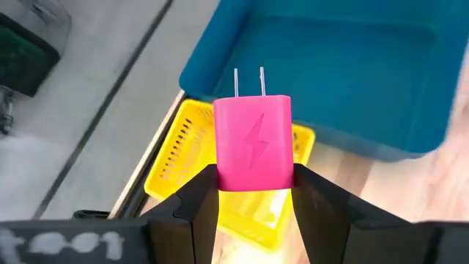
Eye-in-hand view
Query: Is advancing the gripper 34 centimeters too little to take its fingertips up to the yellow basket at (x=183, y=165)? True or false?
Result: False
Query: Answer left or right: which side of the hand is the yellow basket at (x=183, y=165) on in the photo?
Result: left
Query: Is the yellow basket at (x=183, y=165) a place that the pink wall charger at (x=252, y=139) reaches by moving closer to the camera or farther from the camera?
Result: farther
